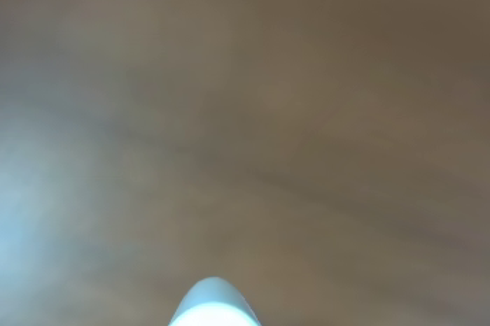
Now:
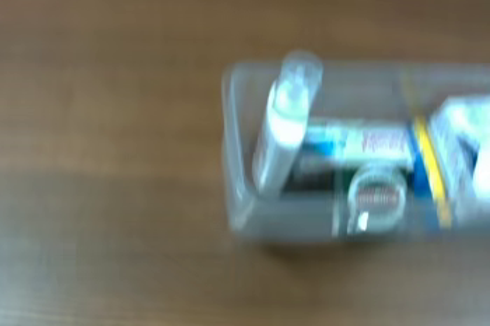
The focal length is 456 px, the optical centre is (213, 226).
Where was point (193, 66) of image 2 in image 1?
[410, 230]
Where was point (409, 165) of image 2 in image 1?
out of view
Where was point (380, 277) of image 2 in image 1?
out of view
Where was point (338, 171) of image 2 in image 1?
out of view
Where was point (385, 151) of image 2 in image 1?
out of view
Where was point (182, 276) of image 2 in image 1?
out of view
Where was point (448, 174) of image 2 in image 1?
out of view
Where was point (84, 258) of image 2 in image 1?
out of view
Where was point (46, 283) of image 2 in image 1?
out of view
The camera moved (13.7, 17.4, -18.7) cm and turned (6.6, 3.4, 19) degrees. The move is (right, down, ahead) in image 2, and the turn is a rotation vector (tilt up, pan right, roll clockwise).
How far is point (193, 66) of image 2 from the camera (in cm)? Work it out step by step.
Same point in image 1: (410, 230)
Lens distortion: small
Without the rotation = (410, 230) rotated by (-6.6, -3.4, -19) degrees = (378, 222)
Shift in x = 378 - 193 = 185 px
Pixels from centre = 378 - 213 = 165 px
Depth = (focal length * move right - pixels from centre * move ahead) / shift = (456 * 13.7 - 165 * (-18.7)) / 185 = (6247.2 - (-3085.5)) / 185 = 9332.7 / 185 = 50.4 cm
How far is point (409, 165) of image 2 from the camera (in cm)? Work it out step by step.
Same point in image 1: out of view, so can't triangulate
Depth by eye: about 44.1 cm
